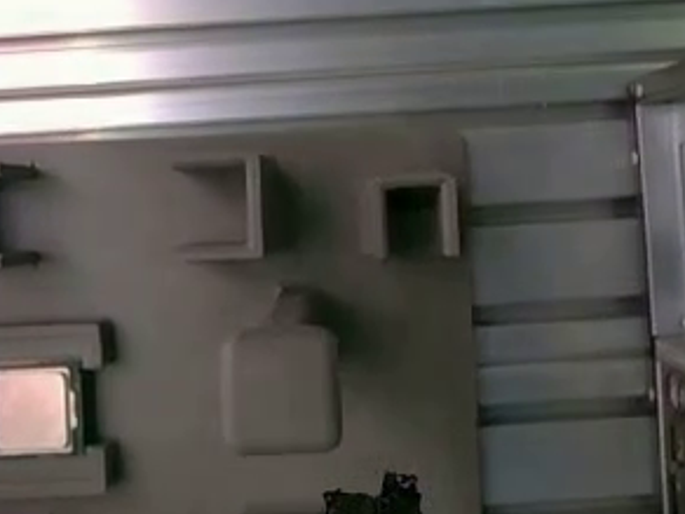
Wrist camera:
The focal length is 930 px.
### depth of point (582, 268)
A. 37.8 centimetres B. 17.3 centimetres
A

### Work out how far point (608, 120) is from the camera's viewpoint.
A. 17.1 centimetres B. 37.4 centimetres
B

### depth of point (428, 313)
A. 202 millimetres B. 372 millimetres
B

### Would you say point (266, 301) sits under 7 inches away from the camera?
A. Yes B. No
B

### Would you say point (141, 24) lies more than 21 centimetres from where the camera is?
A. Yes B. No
A

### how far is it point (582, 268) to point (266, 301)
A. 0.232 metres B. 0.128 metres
B

